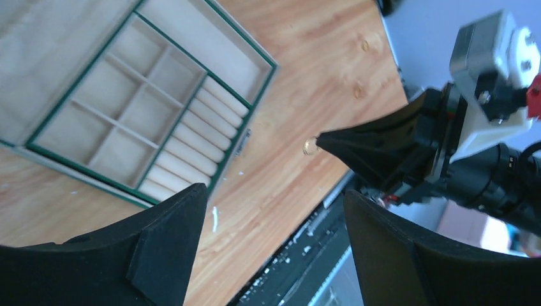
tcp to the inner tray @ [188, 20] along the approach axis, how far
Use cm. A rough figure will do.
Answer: Approx. 22 cm.
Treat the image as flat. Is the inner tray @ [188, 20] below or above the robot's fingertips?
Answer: In the image, the inner tray @ [188, 20] is above the robot's fingertips.
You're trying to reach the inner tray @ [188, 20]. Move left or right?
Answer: Left, no doubt.
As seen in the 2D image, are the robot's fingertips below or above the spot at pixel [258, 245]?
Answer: In the 2D image, the robot's fingertips are above the spot at pixel [258, 245].
